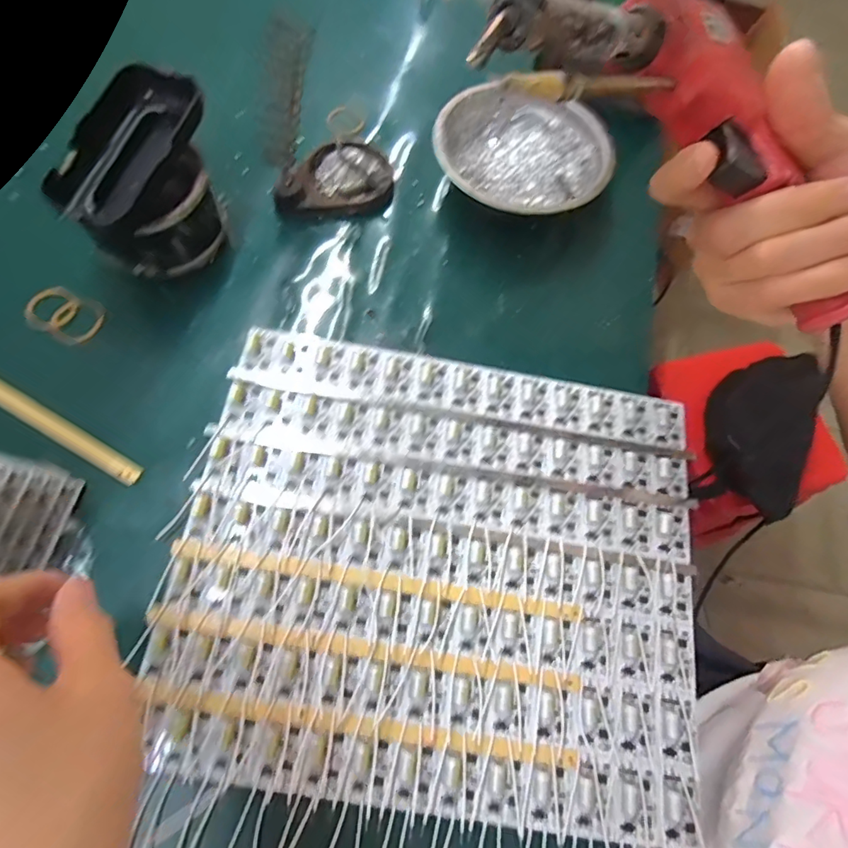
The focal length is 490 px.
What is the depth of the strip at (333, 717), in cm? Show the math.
Edge pixels: (141, 692), (578, 762)
Real size ≈ 22.1 cm
Apparent size = √((578 − 141)² + (762 − 692)²) = 443 px
Depth = focal length × real size ÷ apparent size = 490 × 22.1 ÷ 443 = 24.4 cm
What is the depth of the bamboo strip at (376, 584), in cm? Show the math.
Edge pixels: (173, 547), (582, 613)
Real size ≈ 22.9 cm
Apparent size = √((582 − 173)² + (613 − 547)²) = 414 px
Depth = focal length × real size ÷ apparent size = 490 × 22.9 ÷ 414 = 27.1 cm
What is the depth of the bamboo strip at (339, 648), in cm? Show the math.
Edge pixels: (148, 613), (581, 685)
Real size ≈ 23.1 cm
Apparent size = √((581 − 148)² + (685 − 613)²) = 439 px
Depth = focal length × real size ÷ apparent size = 490 × 23.1 ÷ 439 = 25.8 cm
